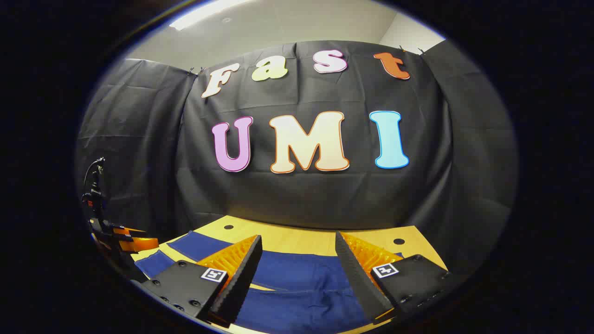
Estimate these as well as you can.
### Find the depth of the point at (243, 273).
3.2 inches

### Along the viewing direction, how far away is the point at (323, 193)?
26.2 inches

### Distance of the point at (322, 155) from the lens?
25.8 inches

